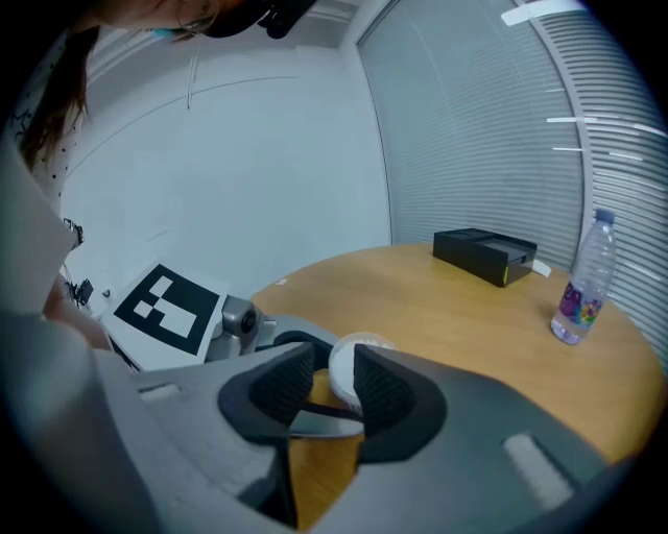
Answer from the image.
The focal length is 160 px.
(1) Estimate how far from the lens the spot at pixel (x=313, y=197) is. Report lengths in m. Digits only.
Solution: 1.104
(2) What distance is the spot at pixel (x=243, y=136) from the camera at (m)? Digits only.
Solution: 0.841
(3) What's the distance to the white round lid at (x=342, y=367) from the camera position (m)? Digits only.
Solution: 0.111
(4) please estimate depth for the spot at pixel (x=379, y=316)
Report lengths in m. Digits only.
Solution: 0.261
